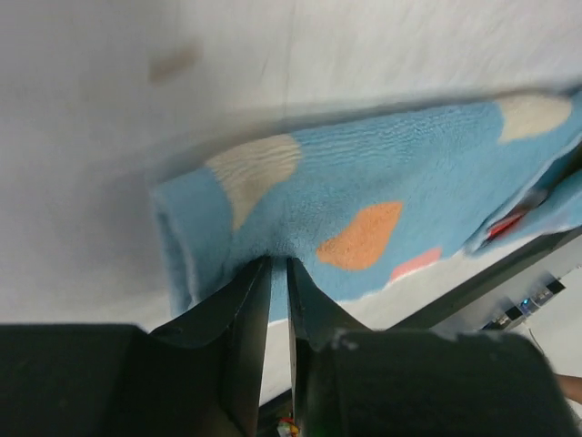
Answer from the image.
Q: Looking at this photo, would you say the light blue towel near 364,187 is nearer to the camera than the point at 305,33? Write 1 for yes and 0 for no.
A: 0
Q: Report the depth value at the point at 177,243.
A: 11.5 cm
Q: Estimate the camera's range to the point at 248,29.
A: 7.9 cm
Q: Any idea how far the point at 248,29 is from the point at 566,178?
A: 26.4 cm
